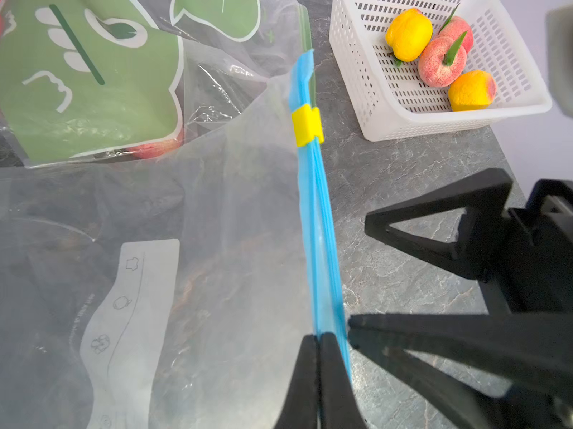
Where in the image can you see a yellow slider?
(306, 125)

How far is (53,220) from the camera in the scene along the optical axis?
0.823ft

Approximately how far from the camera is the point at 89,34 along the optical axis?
217 millimetres

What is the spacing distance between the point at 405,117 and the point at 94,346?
369 millimetres

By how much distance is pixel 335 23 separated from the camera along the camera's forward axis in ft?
1.15

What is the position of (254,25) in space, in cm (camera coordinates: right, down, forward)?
(-3.5, -20.5, 28.0)

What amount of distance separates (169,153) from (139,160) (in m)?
0.03

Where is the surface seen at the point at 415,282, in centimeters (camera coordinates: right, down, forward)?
(18.0, 8.9, 31.7)

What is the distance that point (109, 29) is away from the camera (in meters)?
0.23

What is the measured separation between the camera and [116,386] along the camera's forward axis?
8.91 inches

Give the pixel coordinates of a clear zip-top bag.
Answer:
(225, 231)

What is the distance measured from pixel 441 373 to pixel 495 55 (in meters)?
0.56

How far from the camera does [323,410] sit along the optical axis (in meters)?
0.06

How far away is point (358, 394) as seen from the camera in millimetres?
264

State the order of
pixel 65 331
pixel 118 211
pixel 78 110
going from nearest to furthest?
pixel 78 110
pixel 65 331
pixel 118 211

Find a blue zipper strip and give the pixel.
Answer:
[318, 223]

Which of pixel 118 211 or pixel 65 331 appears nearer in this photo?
pixel 65 331

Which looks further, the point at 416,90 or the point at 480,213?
the point at 416,90

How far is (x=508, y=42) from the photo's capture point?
0.38 m

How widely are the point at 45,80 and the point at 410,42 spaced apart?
46.1 centimetres
